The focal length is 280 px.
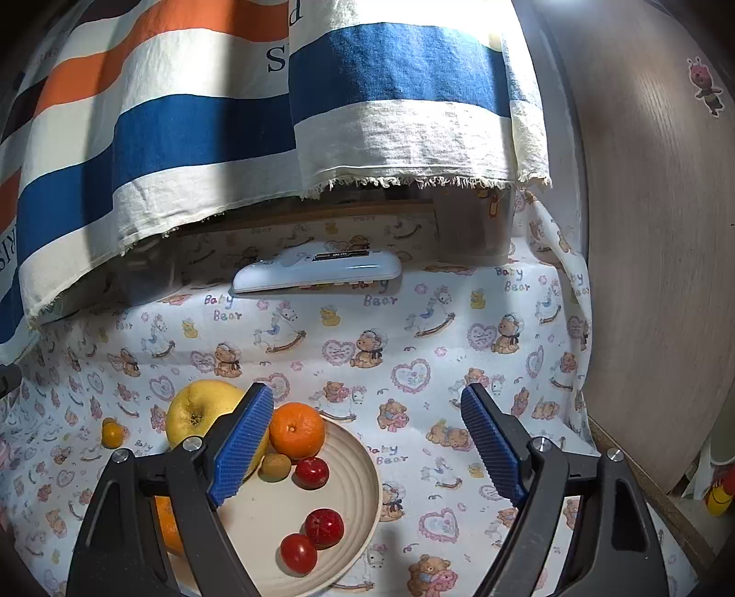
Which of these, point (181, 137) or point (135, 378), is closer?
point (181, 137)

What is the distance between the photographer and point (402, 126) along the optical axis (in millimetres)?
138

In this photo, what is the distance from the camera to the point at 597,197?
7.70 inches

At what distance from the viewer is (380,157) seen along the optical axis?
0.474 ft

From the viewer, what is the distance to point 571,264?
0.223 metres

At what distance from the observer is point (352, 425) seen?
255 millimetres

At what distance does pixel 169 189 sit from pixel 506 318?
11.84 inches

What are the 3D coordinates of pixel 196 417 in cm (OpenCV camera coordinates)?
(-12.8, 8.0, 17.2)

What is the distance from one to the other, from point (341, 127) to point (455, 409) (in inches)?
9.64

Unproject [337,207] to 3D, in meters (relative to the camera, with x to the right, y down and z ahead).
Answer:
(-0.039, -0.134, 0.353)

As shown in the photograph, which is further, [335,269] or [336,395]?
[336,395]

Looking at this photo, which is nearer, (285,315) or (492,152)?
(492,152)

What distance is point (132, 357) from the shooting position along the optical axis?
0.221 meters

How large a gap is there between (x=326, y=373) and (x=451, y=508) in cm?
15.8

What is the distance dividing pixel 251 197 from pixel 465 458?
0.317 meters

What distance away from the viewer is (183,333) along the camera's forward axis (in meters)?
0.220

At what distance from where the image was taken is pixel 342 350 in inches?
9.55

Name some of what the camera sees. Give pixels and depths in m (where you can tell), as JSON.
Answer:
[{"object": "plate", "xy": [271, 542], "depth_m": 0.134}, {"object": "small orange fruit", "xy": [112, 434]}, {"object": "small brown fruit", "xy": [274, 468], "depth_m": 0.187}, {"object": "white remote", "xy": [317, 272], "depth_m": 0.211}, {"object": "big yellow apple", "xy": [199, 411], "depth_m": 0.172}, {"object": "red fruit", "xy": [312, 472], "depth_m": 0.186}]
